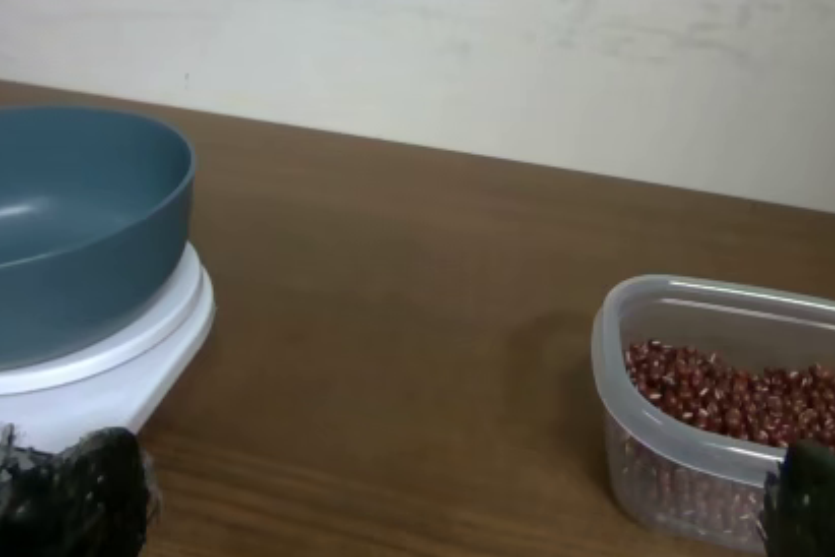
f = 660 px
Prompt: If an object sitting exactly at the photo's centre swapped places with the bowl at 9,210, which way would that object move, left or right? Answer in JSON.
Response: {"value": "left"}

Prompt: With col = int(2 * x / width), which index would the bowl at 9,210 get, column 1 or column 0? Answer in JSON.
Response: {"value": "column 0"}

